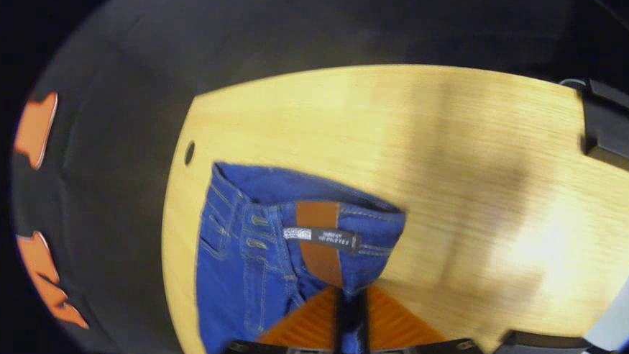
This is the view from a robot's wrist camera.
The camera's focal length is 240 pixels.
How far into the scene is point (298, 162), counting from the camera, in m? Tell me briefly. Point (298, 162) lies at roughly 0.221 m from the camera.
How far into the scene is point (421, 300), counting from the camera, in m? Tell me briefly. Point (421, 300) lies at roughly 0.121 m from the camera.
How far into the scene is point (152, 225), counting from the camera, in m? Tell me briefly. Point (152, 225) lies at roughly 0.509 m from the camera.
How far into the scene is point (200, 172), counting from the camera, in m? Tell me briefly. Point (200, 172) lies at roughly 0.382 m from the camera.
